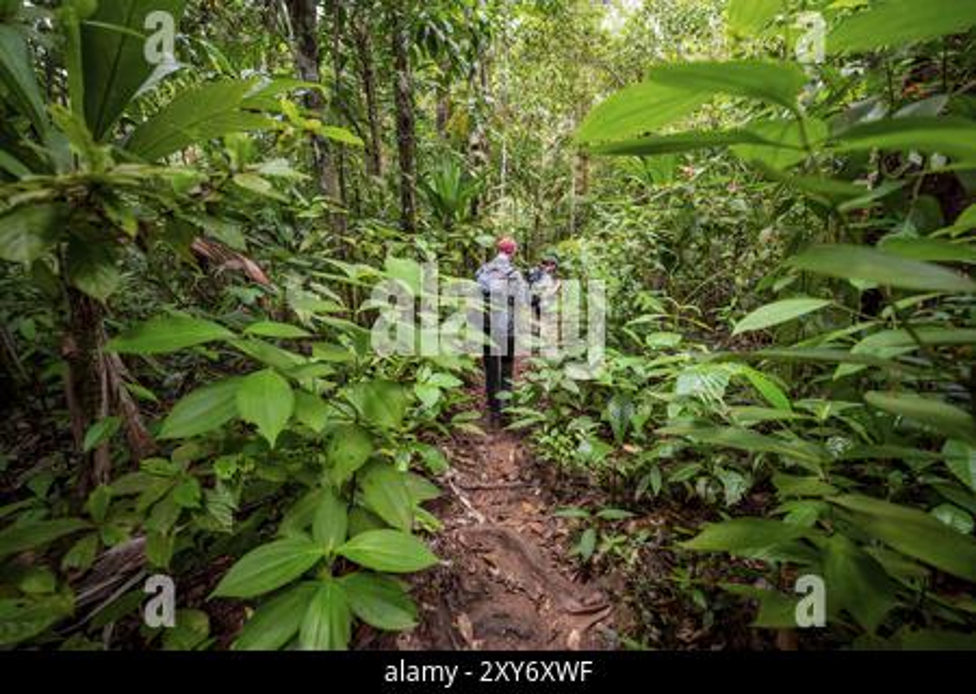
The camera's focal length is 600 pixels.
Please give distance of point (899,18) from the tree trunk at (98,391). 2.68 m
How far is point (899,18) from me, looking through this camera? 1.16 m
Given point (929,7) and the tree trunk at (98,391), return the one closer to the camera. Point (929,7)
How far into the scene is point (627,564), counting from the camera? 3.01 m
